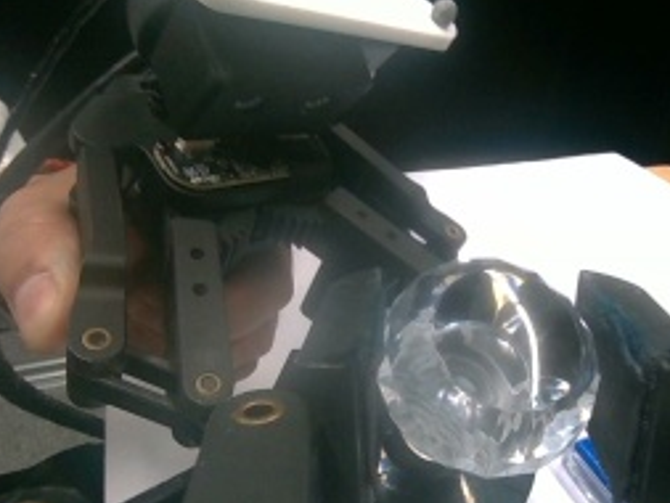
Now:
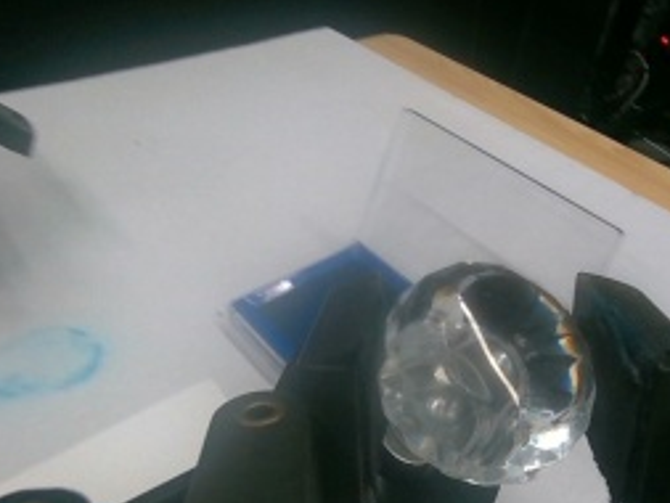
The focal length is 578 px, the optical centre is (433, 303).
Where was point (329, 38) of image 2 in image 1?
[617, 162]
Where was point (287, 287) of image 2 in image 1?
hidden
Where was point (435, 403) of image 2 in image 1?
moved
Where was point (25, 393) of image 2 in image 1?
hidden
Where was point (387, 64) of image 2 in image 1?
out of view
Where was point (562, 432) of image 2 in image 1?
moved
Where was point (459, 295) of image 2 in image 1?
moved
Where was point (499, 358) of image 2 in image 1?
moved
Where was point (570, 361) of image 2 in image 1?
moved
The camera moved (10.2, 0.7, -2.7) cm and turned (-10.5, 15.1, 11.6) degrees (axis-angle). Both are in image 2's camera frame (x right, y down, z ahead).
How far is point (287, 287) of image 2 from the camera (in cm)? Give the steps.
Same point in image 1: hidden, so can't triangulate
Depth ≈ 31.0 cm
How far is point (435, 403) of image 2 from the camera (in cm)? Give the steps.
Same point in image 1: it moved, so can't triangulate
Depth ≈ 8.7 cm
